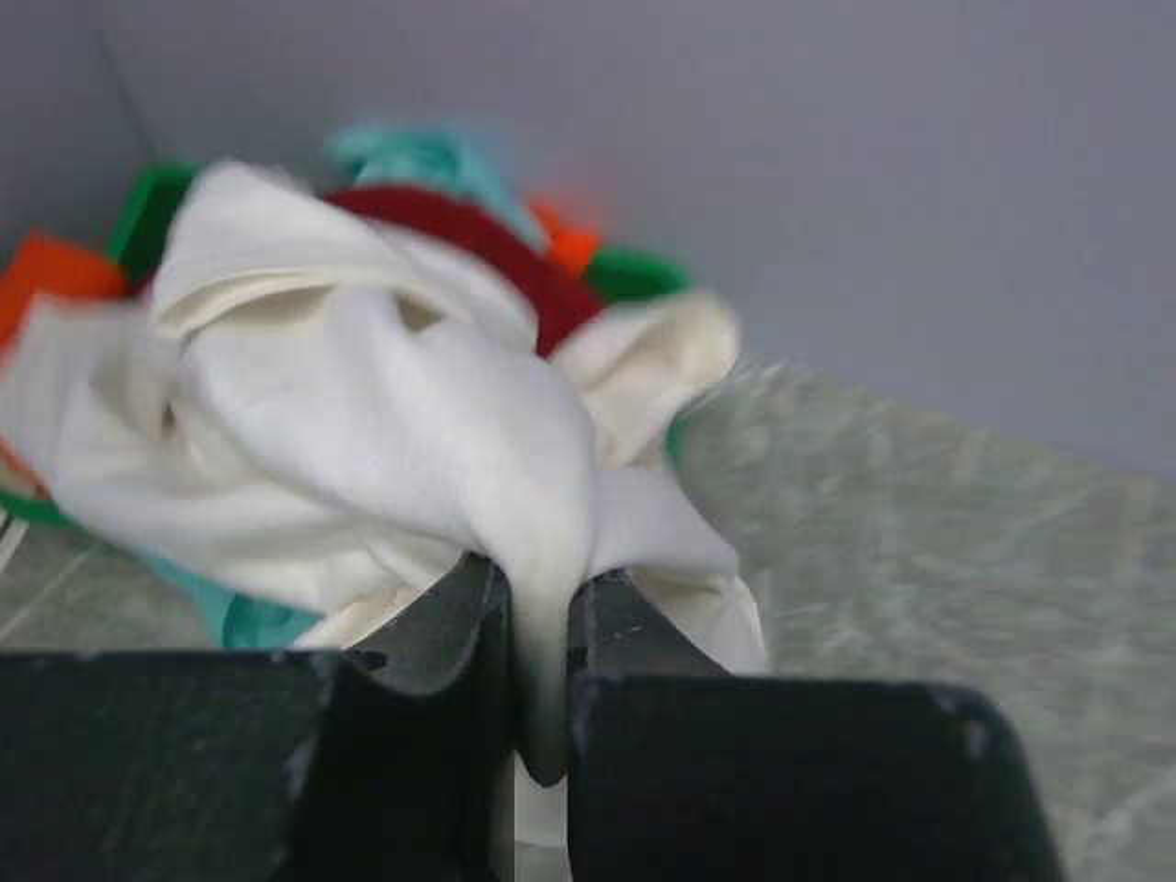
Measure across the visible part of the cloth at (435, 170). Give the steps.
Actual span ≈ 12.8 cm
Edges: (336, 134), (517, 200)
Apparent span = √((517 − 336)² + (200 − 134)²) = 193 px
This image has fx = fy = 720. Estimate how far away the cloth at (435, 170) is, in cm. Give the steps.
Distance = focal length × actual span / apparent span = 720 × 12.8 / 193 = 47.8 cm
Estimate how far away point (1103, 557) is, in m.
0.555
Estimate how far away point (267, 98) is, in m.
0.471
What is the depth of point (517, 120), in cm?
43.6
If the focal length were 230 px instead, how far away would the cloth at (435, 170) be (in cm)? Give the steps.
Distance = focal length × actual span / apparent span = 230 × 12.8 / 193 = 15.3 cm
